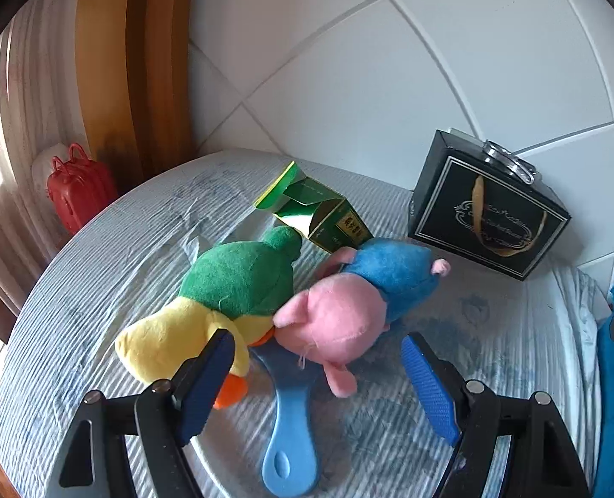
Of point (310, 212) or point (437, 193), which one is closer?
point (310, 212)

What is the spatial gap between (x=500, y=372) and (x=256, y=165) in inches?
23.21

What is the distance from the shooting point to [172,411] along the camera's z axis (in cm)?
6.0

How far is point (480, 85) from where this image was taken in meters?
0.339

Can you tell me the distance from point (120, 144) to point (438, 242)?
0.748m

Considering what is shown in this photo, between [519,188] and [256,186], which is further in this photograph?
[256,186]

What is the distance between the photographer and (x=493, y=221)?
1.082 feet

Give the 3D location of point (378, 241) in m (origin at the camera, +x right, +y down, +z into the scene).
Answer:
(0.070, -0.008, 0.249)

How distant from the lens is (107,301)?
274 mm

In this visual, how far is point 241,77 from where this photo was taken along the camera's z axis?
479 millimetres

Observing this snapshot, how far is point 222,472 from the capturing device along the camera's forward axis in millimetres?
162

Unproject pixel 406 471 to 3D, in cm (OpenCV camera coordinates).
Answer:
(9.6, 21.7, 17.2)

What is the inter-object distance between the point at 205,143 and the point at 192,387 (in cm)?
68.1

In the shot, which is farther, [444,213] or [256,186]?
[256,186]

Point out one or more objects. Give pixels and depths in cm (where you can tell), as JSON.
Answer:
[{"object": "opened green carton", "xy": [317, 215], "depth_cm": 21.6}, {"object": "blue brush", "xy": [291, 444], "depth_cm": 18.7}, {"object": "small red suitcase", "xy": [79, 189]}]

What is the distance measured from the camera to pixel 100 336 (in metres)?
0.238

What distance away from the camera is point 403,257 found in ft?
0.731
